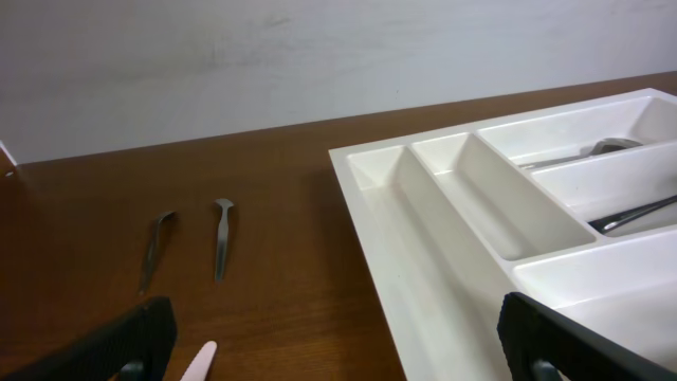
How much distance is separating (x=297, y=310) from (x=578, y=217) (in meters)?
0.243

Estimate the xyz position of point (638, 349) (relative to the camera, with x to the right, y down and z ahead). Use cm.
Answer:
(20.5, 10.9, 23.4)

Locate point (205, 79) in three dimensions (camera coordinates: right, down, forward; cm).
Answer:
(-21.5, -17.8, 54.6)

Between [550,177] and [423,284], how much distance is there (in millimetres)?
169

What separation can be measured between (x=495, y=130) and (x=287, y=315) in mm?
316

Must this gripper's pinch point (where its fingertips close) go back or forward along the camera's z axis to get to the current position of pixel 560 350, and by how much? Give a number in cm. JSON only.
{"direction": "back", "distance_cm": 2.5}

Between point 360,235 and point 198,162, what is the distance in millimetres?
350

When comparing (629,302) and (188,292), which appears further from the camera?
(188,292)

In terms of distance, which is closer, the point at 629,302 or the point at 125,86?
the point at 629,302

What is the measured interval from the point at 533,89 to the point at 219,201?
0.570 metres

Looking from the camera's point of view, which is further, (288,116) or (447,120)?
(288,116)

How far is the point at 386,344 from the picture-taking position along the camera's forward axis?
0.844 ft

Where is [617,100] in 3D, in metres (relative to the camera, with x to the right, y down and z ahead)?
(0.343, -0.113, 0.420)

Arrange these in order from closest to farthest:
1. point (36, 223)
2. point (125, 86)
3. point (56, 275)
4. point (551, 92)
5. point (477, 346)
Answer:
1. point (477, 346)
2. point (56, 275)
3. point (36, 223)
4. point (125, 86)
5. point (551, 92)

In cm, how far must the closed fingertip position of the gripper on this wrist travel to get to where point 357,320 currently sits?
19.5

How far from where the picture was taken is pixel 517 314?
0.284 feet

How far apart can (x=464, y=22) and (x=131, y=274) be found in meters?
0.575

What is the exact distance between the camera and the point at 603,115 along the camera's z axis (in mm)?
417

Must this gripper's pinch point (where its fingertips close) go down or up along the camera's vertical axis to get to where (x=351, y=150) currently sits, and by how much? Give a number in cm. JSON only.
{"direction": "up", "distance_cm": 8.1}

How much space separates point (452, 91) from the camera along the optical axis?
0.605 m

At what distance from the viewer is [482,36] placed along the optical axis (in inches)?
21.91

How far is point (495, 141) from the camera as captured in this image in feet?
1.365

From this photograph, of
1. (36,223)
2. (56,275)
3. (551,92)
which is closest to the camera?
(56,275)

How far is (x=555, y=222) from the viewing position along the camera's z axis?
0.295 m

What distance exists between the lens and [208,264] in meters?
0.346

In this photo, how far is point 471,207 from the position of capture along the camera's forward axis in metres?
0.383

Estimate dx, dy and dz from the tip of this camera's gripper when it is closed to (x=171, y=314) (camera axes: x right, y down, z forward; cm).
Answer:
(-4.6, 0.1, 0.0)
